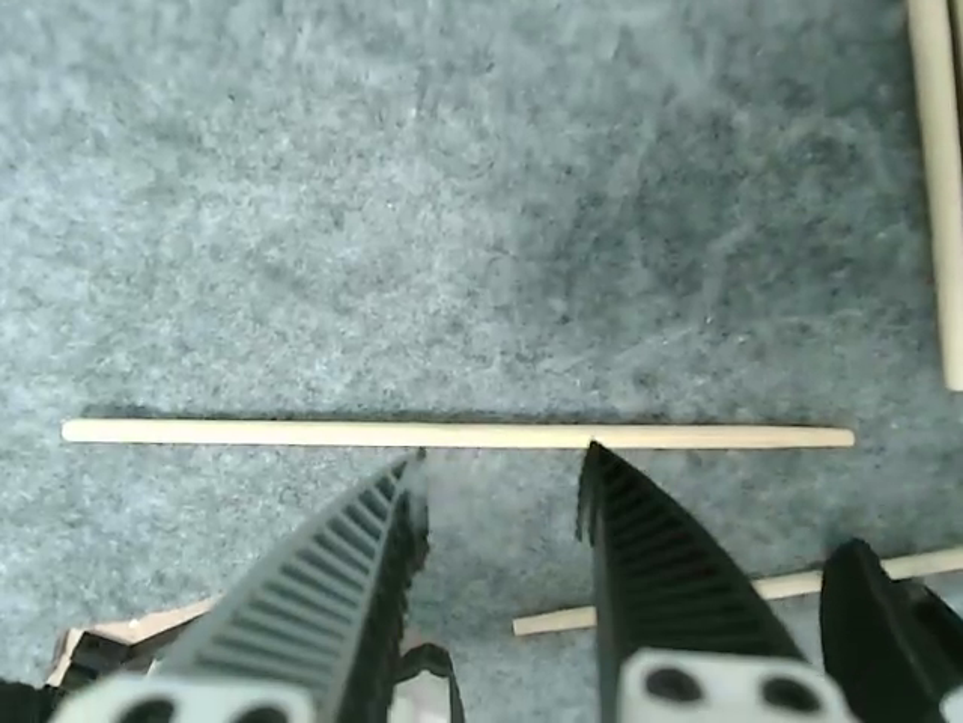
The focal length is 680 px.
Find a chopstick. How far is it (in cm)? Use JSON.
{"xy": [453, 434], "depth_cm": 17.2}
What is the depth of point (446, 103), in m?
0.13
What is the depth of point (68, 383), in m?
0.17
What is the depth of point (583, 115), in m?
0.13
